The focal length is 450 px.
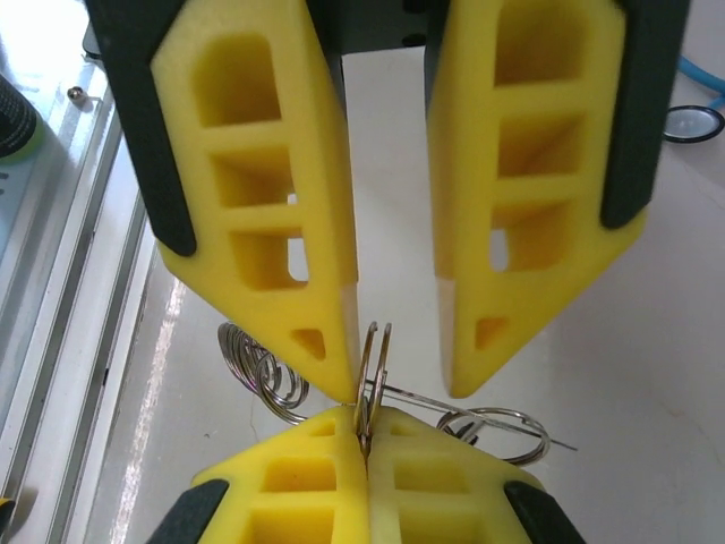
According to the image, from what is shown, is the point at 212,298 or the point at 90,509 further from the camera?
the point at 90,509

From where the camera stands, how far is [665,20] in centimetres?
5.2

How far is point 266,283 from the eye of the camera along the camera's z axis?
7.2 centimetres

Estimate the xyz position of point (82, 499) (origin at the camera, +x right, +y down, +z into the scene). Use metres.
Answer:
(-0.154, 0.126, 0.243)

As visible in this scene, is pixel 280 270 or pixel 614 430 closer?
pixel 280 270

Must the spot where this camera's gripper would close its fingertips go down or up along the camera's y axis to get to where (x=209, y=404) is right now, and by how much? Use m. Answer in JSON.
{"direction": "down", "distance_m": 0.044}

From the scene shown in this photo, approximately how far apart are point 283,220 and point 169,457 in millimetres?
243

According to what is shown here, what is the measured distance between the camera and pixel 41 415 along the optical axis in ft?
0.827

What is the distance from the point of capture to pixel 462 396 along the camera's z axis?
7.1cm

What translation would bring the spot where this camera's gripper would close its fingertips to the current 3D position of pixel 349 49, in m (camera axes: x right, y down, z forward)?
(-0.004, -0.085, 0.008)

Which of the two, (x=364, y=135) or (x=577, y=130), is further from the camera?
(x=364, y=135)

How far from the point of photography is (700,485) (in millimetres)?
278

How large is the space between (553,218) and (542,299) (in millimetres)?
12

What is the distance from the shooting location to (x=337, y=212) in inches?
2.75

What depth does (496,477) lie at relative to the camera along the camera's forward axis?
0.210ft

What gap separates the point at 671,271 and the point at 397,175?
0.206m

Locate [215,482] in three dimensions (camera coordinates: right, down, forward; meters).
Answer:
(-0.021, 0.030, 0.063)

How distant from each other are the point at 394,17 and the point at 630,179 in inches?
2.28

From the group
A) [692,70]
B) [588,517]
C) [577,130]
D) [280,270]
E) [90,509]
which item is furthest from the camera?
[692,70]

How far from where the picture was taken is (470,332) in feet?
0.221

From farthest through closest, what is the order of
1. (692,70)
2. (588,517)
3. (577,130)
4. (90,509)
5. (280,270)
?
1. (692,70)
2. (588,517)
3. (90,509)
4. (280,270)
5. (577,130)

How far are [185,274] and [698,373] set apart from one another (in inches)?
13.71

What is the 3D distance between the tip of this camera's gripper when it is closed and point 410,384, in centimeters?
18.9

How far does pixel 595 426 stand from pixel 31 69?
1.466ft

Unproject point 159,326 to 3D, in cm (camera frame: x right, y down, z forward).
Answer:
(-12.3, 3.4, 27.1)

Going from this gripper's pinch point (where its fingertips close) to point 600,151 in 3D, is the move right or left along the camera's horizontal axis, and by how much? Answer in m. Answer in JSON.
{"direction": "right", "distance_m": 0.030}

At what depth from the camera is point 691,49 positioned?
1.193 feet
